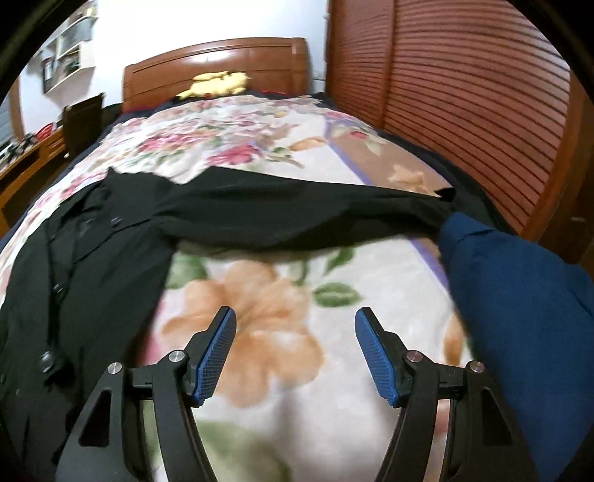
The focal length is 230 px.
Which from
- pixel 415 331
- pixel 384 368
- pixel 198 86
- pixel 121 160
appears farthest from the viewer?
pixel 198 86

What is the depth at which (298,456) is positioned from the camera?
0.12 meters

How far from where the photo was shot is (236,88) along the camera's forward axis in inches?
47.26

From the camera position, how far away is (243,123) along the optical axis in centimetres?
76.9

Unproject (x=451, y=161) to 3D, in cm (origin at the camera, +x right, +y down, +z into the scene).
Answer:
(36.2, -21.9, 42.0)

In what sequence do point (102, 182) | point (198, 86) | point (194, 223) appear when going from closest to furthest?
point (194, 223) → point (102, 182) → point (198, 86)

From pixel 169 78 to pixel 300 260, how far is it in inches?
72.36

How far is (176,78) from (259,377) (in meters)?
1.90

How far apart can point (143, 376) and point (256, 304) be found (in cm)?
13.9

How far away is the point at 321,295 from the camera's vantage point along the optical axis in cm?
21.4

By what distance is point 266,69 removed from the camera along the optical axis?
4.181 feet

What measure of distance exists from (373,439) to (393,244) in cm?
20.5

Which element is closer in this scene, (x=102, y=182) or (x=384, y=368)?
(x=384, y=368)

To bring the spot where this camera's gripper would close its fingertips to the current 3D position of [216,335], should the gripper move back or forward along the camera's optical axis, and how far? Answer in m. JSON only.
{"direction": "back", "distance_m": 0.040}

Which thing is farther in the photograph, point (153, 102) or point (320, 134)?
point (153, 102)

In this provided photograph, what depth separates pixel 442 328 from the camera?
17.5 centimetres

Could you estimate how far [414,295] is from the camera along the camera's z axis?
20.6cm

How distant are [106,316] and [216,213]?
173 mm

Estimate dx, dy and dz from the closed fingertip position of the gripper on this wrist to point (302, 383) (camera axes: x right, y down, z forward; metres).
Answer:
(0.006, 0.056, 0.025)

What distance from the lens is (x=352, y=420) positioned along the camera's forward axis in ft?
0.44

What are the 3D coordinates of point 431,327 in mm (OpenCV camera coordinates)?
(122, 63, 177)

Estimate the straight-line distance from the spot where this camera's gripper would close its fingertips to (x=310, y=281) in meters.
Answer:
0.10

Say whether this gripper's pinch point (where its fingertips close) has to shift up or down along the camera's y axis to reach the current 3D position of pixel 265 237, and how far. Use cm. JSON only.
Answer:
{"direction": "up", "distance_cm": 5.6}

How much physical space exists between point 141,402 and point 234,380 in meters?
0.10

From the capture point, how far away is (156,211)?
0.28 meters

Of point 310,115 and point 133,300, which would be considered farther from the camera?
point 310,115

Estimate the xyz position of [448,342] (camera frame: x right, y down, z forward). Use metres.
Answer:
(0.135, 0.075, 0.164)
